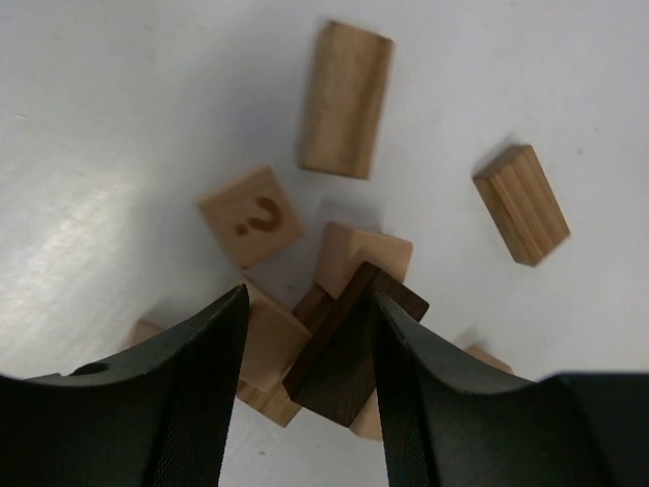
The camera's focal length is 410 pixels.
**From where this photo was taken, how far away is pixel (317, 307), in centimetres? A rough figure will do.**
18 cm

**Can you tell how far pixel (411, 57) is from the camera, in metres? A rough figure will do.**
0.19 m

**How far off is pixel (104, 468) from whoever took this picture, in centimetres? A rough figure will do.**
6 cm

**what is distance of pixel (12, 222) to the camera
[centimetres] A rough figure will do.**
15 cm

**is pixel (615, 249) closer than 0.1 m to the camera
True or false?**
false

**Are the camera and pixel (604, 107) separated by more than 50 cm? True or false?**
false

